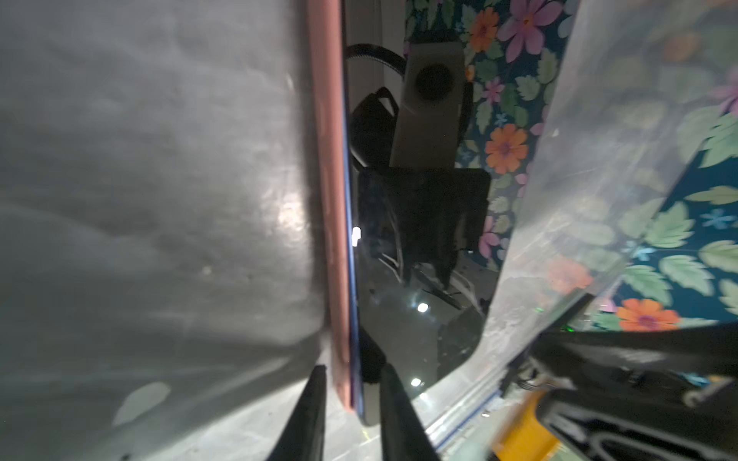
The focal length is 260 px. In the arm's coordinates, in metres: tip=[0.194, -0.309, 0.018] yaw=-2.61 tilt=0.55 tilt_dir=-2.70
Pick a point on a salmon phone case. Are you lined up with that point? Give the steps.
Salmon phone case: at (329, 160)
Where the gripper would land: (352, 381)
Error right in the image ≈ -0.003 m
Error up in the image ≈ 0.076 m
Image right, in the arm's axes = (cos(yaw), sin(yaw)) = (cos(-2.61), sin(-2.61)) = (-0.862, -0.507)
Image up, in the arm's axes = (-sin(yaw), cos(yaw)) = (0.507, -0.862)
Move = error right * image right + error up * image up = -0.003 * (-0.862, -0.507) + 0.076 * (0.507, -0.862) = (0.041, -0.064) m
New position = tip + move = (0.194, -0.309) + (0.041, -0.064) = (0.235, -0.373) m
Distance to move = sqrt(0.041^2 + (-0.064)^2) = 0.076 m
Lined up (within 0.02 m)? 0.076 >= 0.02, so no
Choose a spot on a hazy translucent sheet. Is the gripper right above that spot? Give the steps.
Hazy translucent sheet: at (579, 179)
Where the gripper would land: (352, 381)
Error right in the image ≈ 0.172 m
Error up in the image ≈ 0.040 m
Image right, in the arm's axes = (cos(yaw), sin(yaw)) = (cos(-2.61), sin(-2.61)) = (-0.862, -0.507)
Image up, in the arm's axes = (-sin(yaw), cos(yaw)) = (0.507, -0.862)
Move = error right * image right + error up * image up = 0.172 * (-0.862, -0.507) + 0.040 * (0.507, -0.862) = (-0.128, -0.122) m
New position = tip + move = (0.194, -0.309) + (-0.128, -0.122) = (0.066, -0.431) m
Distance to move = sqrt((-0.128)^2 + (-0.122)^2) = 0.177 m
Lined up (within 0.02 m)? 0.177 >= 0.02, so no
